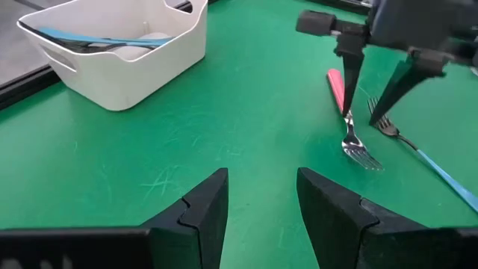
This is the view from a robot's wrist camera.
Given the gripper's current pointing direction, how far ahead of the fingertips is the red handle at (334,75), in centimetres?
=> 25.8 centimetres forward.
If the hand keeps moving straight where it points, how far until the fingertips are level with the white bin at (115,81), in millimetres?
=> About 170 millimetres along the axis.
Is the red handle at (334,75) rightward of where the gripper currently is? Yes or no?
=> yes
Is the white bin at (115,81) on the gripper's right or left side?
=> Confirmed: left.
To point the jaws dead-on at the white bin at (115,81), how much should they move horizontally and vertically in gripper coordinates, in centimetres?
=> It's 14.8 centimetres left and 2.3 centimetres up in the gripper's frame.
